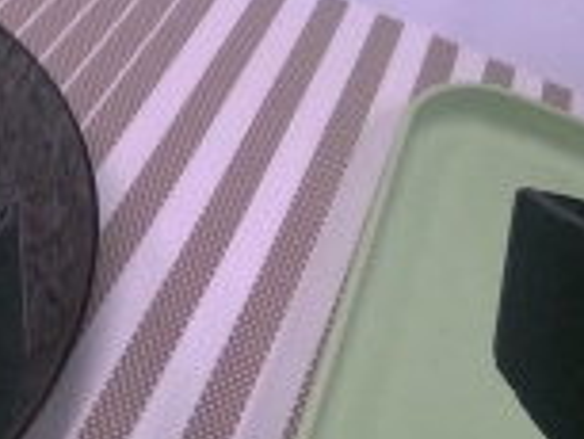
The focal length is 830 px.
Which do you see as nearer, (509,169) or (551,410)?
(551,410)

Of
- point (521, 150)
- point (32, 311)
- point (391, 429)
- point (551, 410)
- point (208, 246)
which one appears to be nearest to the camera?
point (551, 410)

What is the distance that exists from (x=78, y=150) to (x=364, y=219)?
3.61 inches

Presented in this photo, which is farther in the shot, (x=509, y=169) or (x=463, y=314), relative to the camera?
(x=509, y=169)

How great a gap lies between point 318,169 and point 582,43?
0.470ft

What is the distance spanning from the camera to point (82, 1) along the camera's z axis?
0.286 meters

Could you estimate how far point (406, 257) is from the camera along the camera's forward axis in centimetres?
24.9

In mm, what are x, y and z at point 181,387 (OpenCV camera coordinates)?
(-28, 42, 205)

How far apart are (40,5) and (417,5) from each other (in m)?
0.147

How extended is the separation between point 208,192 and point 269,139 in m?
0.032

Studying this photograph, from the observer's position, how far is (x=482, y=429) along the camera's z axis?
0.220 metres

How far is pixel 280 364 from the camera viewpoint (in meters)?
0.217

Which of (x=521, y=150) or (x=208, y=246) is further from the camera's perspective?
(x=521, y=150)

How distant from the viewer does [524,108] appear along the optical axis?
0.292 meters

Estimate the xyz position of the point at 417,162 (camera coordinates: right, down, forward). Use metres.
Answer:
(0.039, -0.018, 0.276)

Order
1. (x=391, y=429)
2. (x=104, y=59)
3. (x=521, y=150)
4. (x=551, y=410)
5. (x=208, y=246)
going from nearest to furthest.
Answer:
(x=551, y=410) → (x=391, y=429) → (x=208, y=246) → (x=104, y=59) → (x=521, y=150)

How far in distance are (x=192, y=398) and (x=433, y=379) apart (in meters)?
0.065

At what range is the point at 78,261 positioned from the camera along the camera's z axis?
0.629 ft

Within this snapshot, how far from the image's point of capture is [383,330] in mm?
230

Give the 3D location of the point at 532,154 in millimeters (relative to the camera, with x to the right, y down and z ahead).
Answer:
(80, -22, 294)

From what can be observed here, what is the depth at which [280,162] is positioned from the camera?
263mm

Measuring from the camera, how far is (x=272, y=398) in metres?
0.211

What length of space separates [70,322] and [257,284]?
2.57 inches
